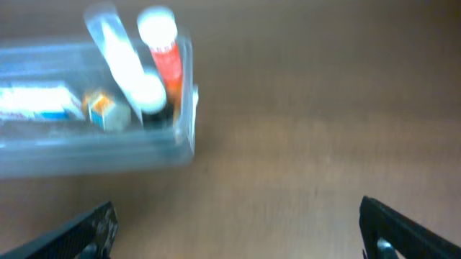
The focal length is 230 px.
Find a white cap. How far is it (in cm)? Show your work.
Pixel: (157, 28)
Endpoints: (139, 31), (174, 23)
Size in pixels = √((174 - 139)² + (31 - 23)²) = 36 px
Actual size ≈ 3.4 cm
Distance from the camera = focal length × actual size / size in pixels = 230 × 3.4 / 36 = 21.7 cm
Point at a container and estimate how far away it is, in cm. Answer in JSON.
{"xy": [63, 148], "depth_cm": 22.2}
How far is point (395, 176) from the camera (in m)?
0.28
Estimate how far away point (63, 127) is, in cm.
33.4
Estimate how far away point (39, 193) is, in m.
0.29
